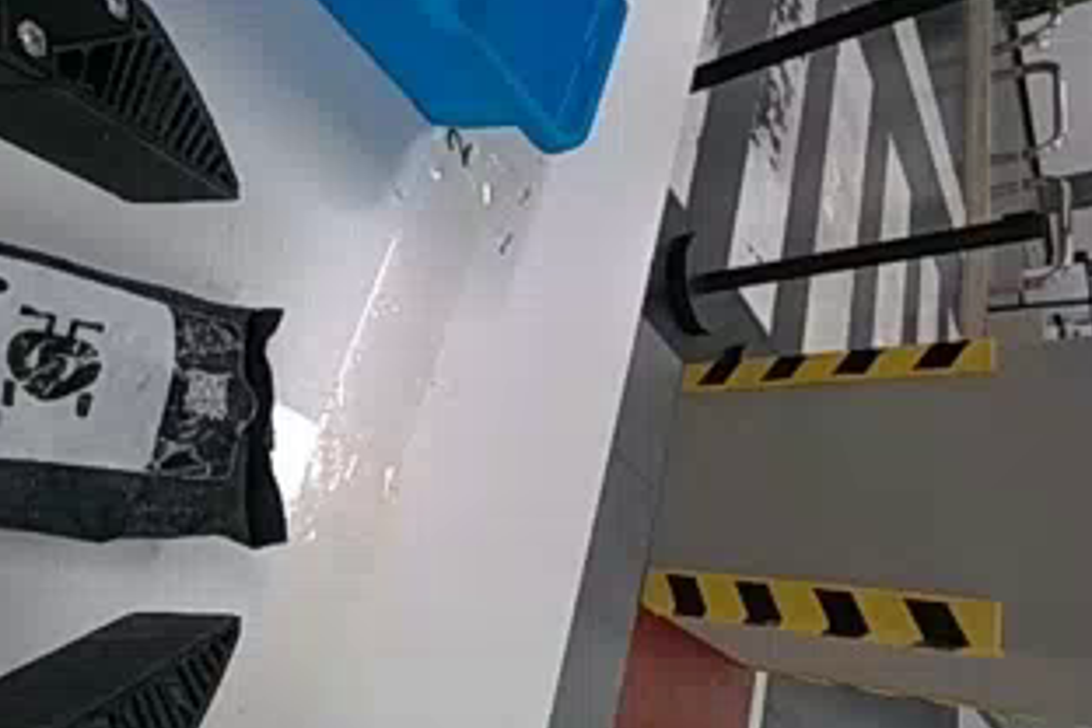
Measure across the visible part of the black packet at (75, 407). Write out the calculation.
Physical size ~ 7.8 cm
Edges: (59, 533), (94, 269)
Apparent size = sqrt((94 - 59)**2 + (533 - 269)**2) = 266 px
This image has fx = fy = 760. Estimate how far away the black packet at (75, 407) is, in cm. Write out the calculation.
Depth = focal length * physical size / apparent size = 760 * 7.8 / 266 = 22.3 cm
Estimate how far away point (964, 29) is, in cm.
719.0
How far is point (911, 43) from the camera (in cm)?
551.0
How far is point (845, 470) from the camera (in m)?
1.80
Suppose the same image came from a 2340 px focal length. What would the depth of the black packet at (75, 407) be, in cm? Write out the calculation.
Depth = focal length * physical size / apparent size = 2340 * 7.8 / 266 = 68.6 cm
